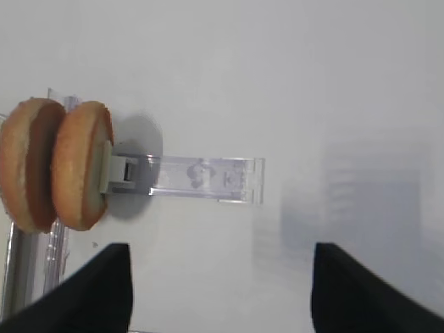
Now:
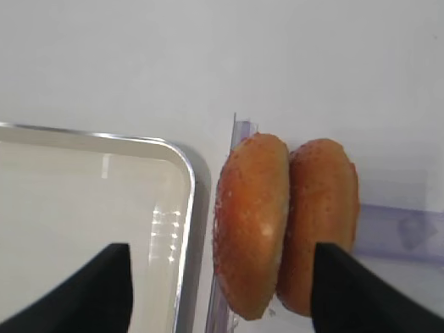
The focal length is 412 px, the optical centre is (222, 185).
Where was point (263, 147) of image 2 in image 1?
[24, 105]
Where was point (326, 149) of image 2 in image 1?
[82, 107]
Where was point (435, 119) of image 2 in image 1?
[213, 87]
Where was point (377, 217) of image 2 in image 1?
[172, 165]
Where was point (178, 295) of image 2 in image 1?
[14, 231]
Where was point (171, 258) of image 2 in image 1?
hidden
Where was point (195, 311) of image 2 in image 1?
[38, 247]
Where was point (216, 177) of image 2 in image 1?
hidden
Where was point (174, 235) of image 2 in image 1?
hidden
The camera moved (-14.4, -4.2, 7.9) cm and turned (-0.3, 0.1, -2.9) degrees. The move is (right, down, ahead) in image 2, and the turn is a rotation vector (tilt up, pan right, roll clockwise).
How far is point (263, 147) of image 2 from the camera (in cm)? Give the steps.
Match in image 1: (24, 105)
Lens distortion: small
Corrected for the turn = (24, 105) rotated by (0.3, -0.1, 2.9) degrees = (27, 93)
Shift in x = 27 - 263 = -236 px
Pixels from centre = 27 - 222 = -195 px
Depth = (focal length · move right - pixels from centre · move ahead) / shift = (412 · (-14.4) - (-195) · 7.9) / (-236) = (-5932.8 - (-1540.5)) / (-236) = -4392.3 / (-236) = 18.6 cm
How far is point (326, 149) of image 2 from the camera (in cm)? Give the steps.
Match in image 1: (82, 107)
Lens distortion: small
Corrected for the turn = (82, 107) rotated by (0.3, -0.1, 2.9) degrees = (85, 98)
Shift in x = 85 - 326 = -241 px
Pixels from centre = 85 - 222 = -137 px
Depth = (focal length · move right - pixels from centre · move ahead) / shift = (412 · (-14.4) - (-137) · 7.9) / (-241) = (-5932.8 - (-1082.3)) / (-241) = -4850.5 / (-241) = 20.1 cm
